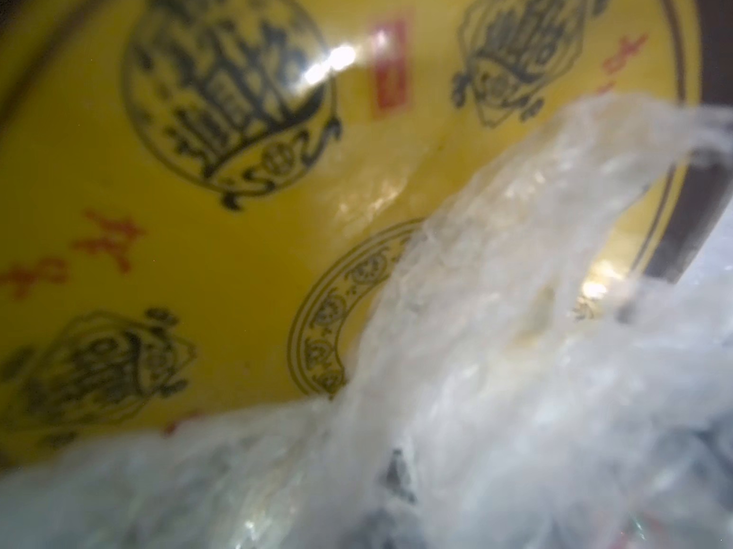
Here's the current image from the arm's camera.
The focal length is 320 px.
**how far the plate @ column 237, row 256 from gripper fingers
[A] 94 mm
[B] 65 mm**
[B] 65 mm

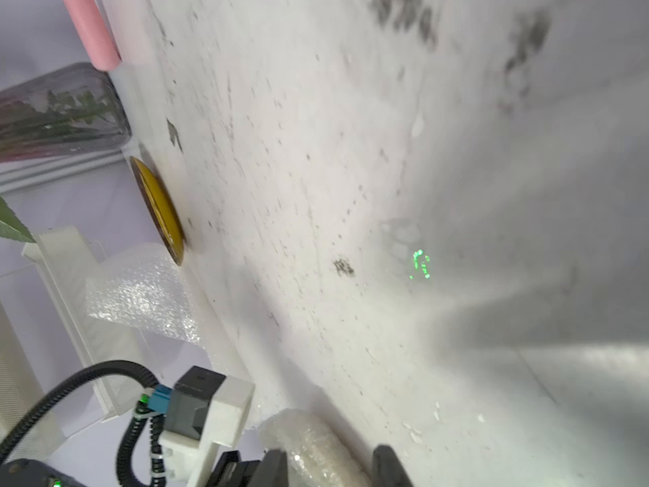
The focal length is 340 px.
**how far the yellow patterned plate @ column 160, row 210 from gripper fingers
[A] 2151 mm
[B] 726 mm
[C] 422 mm
[D] 1250 mm**
[C] 422 mm

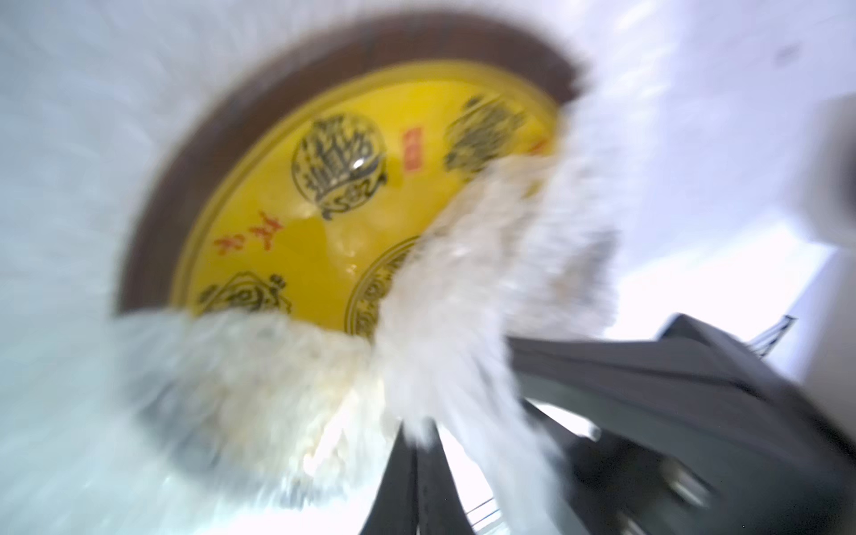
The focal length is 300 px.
**how far the yellow dinner plate @ column 324, row 208 from gripper fingers
[A] 132 mm
[B] 71 mm**
[B] 71 mm

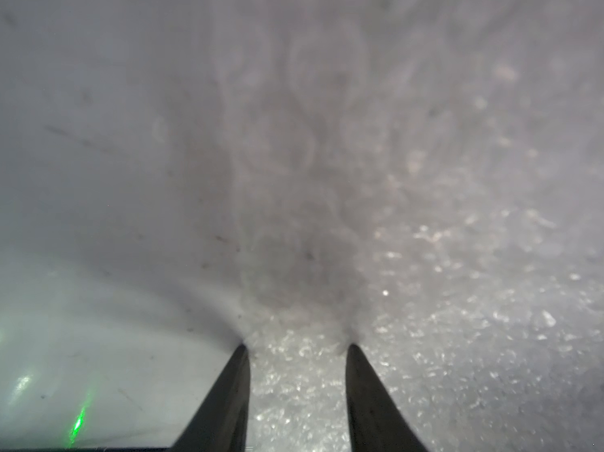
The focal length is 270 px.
**how far the bubble wrap @ column 466, row 303 from gripper fingers
[A] 57 mm
[B] 85 mm**
[A] 57 mm

